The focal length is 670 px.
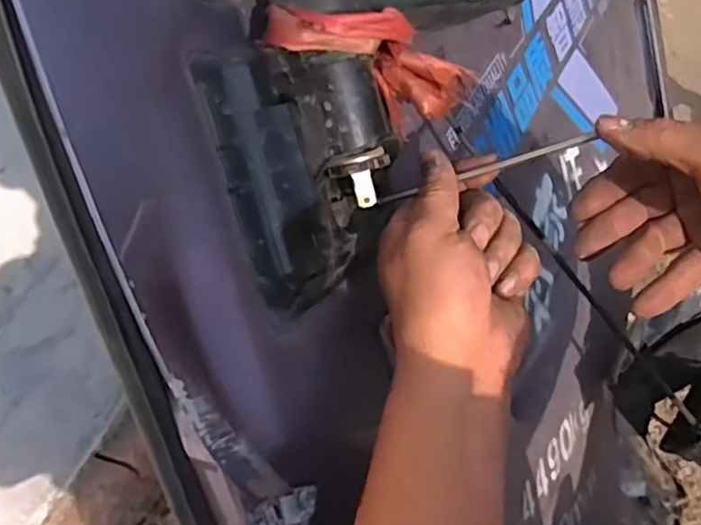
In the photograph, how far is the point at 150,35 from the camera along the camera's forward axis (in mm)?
324

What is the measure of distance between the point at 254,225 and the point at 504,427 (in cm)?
16.8

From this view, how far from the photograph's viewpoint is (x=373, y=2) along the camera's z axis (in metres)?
0.359

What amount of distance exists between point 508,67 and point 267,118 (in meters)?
0.348

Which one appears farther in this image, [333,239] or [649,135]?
[333,239]

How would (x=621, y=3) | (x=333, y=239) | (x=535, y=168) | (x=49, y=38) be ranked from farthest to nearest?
(x=621, y=3) → (x=535, y=168) → (x=333, y=239) → (x=49, y=38)

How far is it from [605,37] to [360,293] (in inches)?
24.48

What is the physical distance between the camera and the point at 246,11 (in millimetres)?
381

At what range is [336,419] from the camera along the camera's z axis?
0.403 meters

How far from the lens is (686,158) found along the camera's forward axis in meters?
0.303

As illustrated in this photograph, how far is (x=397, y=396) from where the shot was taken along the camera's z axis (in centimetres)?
34.1

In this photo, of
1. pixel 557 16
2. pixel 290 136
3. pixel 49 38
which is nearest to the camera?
pixel 49 38

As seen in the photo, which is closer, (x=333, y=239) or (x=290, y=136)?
(x=290, y=136)

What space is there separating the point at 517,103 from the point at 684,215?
288 mm

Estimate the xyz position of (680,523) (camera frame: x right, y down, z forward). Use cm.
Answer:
(43.1, 34.2, 82.4)

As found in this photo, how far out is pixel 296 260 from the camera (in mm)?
366

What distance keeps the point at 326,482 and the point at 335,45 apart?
0.781 ft

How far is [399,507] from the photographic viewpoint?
31.4 cm

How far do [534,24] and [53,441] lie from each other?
0.661m

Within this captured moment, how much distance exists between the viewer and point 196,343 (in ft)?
1.111

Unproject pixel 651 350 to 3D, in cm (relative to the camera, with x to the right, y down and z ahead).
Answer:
(29.9, 8.8, 62.7)

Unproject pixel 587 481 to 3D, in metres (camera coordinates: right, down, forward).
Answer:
(0.257, 0.237, 0.698)
